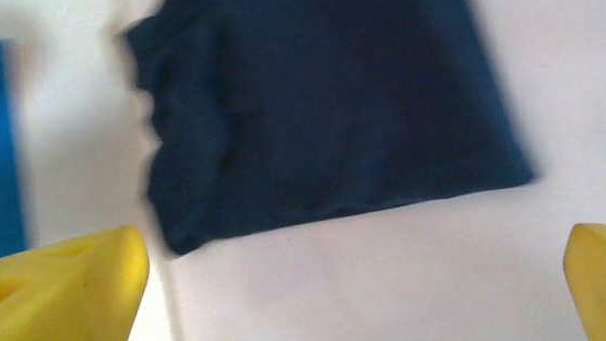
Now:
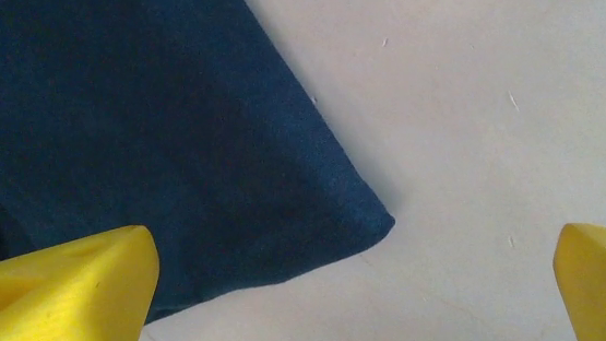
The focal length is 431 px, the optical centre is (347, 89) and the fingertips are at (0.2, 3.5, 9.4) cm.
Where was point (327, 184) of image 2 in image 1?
[502, 137]
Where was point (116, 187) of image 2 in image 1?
[350, 112]
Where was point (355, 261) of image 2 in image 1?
[505, 196]
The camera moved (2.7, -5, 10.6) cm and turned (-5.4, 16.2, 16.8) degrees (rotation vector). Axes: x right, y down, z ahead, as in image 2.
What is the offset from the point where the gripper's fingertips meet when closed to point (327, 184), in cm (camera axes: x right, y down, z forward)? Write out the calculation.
Match in image 1: (502, 137)
Lens distortion: small
With the camera's turn undone = (502, 137) rotated by (5.4, -16.2, -16.8) degrees = (376, 68)
Disparity in y = 68 - 184 = -116 px
Pixels from centre = 68 - 89 = -21 px
Depth = (focal length * move down - pixels from centre * move ahead) / disparity = (431 * (-5) - (-21) * 10.6) / (-116) = (-2155 - (-222.6)) / (-116) = -1932.4 / (-116) = 16.7 cm
Right of the camera = (x - centre x) * depth / focal length = (327 - 347) * 16.7 / 431 = -0.8 cm
Down from the camera = (y - centre y) * depth / focal length = (184 - 89) * 16.7 / 431 = 3.7 cm
Offset = (right, down, depth) - fingertips = (-0.8, 3.7, 16.7) - (0.2, 3.5, 9.4) = (-1.0, 0.2, 7.3) cm
Would the fingertips close on that exact spot? no
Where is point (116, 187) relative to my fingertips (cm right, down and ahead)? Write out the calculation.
Match in image 1: (350, 112)
Lens distortion: small
With the camera's turn undone = (350, 112) rotated by (5.4, -16.2, -16.8) degrees = (228, 88)
Disparity in x = 228 - 116 = 112 px
Pixels from centre = 228 - 347 = -119 px
Depth = (focal length * move right - pixels from centre * move ahead) / disparity = (431 * 2.7 - (-119) * 10.6) / 112 = (1163.7 - (-1261.4)) / 112 = 2425.1 / 112 = 21.7 cm
Right of the camera ~ -11.8 cm
Down from the camera ~ 5.0 cm
Offset = (right, down, depth) - fingertips = (-11.8, 5.0, 21.7) - (0.2, 3.5, 9.4) = (-12.0, 1.5, 12.3) cm
Would the fingertips close on that exact spot? no
